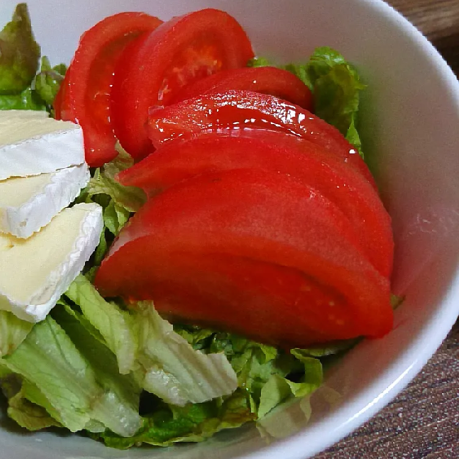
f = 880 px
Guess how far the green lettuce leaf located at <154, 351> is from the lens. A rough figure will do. I'd estimate 8 in.
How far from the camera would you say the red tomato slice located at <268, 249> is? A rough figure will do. 7 in or so.
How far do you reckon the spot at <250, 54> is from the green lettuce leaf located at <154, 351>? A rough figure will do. I'd say 4 in.
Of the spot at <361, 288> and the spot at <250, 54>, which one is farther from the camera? The spot at <250, 54>, I'd say.
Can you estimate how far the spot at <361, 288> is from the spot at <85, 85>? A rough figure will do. That's roughly 4 in.
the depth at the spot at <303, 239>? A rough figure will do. 7 in.
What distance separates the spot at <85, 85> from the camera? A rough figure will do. 10 in or so.
